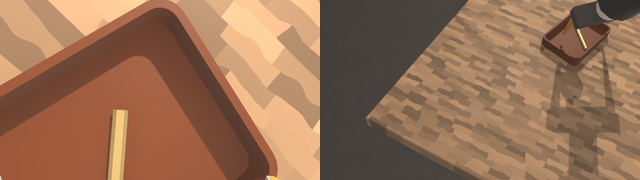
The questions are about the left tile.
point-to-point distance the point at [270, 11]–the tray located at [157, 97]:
3.1 inches.
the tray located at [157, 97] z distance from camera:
4.7 inches.
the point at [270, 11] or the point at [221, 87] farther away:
The point at [270, 11].
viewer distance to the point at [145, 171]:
4.6 inches.
